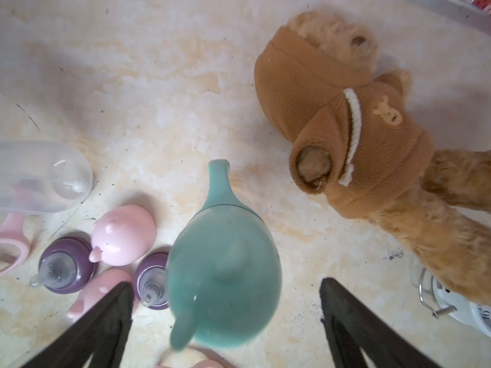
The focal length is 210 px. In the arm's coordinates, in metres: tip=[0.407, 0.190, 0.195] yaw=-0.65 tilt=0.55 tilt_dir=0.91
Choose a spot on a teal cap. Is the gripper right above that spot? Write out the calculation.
Teal cap: at (224, 280)
Spot straight below the gripper: (225, 298)
Error right in the picture ≈ 0.000 m
Error up in the picture ≈ 0.009 m
Picture right, in the arm's axes = (cos(yaw), sin(yaw)) = (cos(-0.65), sin(-0.65)) = (0.796, -0.605)
Picture up, in the arm's axes = (-sin(yaw), cos(yaw)) = (0.605, 0.796)
Move = error right × picture right + error up × picture up = 0.000 × (0.796, -0.605) + 0.009 × (0.605, 0.796) = (0.005, 0.007) m
New position = tip + move = (0.407, 0.190) + (0.005, 0.007) = (0.412, 0.197) m
Distance to move = √(0.005² + 0.007²) = 0.009 m
Lined up (within 0.02 m)? 0.009 < 0.02, so yes
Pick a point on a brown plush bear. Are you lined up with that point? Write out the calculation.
Brown plush bear: at (341, 127)
Spot straight below the gripper: (225, 298)
Error right in the picture ≈ 0.102 m
Error up in the picture ≈ 0.101 m
Picture right, in the arm's axes = (cos(yaw), sin(yaw)) = (cos(-0.65), sin(-0.65)) = (0.796, -0.605)
Picture up, in the arm's axes = (-sin(yaw), cos(yaw)) = (0.605, 0.796)
Move = error right × picture right + error up × picture up = 0.102 × (0.796, -0.605) + 0.101 × (0.605, 0.796) = (0.142, 0.019) m
New position = tip + move = (0.407, 0.190) + (0.142, 0.019) = (0.549, 0.209) m
Distance to move = √(0.142² + 0.019²) = 0.143 m
Lined up (within 0.02 m)? 0.143 ≥ 0.02, so no
